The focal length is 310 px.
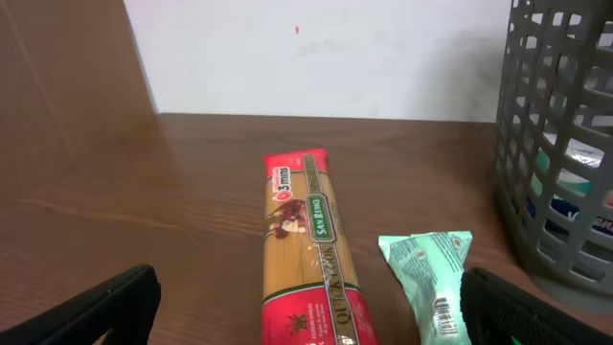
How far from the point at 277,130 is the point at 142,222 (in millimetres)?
293

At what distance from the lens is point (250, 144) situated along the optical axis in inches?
22.07

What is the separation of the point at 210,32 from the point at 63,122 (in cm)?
30.3

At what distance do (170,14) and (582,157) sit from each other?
67.5 cm

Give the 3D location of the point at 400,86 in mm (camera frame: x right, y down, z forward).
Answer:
(170, -159, 572)

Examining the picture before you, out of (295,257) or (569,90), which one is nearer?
(569,90)

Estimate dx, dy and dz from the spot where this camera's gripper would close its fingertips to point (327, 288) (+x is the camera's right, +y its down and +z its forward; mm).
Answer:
(16, 59, 154)

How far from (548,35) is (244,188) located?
1.202ft

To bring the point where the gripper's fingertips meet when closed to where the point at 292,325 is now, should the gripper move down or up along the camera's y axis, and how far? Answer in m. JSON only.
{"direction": "down", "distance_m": 0.079}

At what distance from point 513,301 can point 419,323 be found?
19.6 cm

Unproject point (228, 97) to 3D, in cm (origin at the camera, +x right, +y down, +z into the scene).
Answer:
(-17.3, -16.3, 66.9)

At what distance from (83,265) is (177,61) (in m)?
0.462

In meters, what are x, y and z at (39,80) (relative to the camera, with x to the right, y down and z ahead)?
(-0.420, -0.144, 0.481)

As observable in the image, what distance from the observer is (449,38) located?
51.3 cm

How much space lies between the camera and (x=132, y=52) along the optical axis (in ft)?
2.111

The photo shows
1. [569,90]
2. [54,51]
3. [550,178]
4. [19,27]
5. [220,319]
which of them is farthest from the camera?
[54,51]

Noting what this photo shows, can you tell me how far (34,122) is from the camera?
478 mm

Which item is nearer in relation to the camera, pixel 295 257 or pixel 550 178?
pixel 550 178

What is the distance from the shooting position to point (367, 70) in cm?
57.1

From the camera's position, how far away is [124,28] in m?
0.615

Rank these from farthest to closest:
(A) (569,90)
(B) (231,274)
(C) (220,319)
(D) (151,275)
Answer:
(B) (231,274)
(C) (220,319)
(A) (569,90)
(D) (151,275)

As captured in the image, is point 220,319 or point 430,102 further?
point 430,102

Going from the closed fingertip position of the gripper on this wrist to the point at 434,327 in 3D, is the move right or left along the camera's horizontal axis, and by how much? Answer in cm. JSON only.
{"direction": "right", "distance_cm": 8.8}

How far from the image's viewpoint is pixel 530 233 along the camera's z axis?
0.851 ft

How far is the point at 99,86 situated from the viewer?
1.895 feet

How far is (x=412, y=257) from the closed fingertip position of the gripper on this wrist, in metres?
0.200

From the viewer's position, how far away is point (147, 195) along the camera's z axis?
17.71 inches
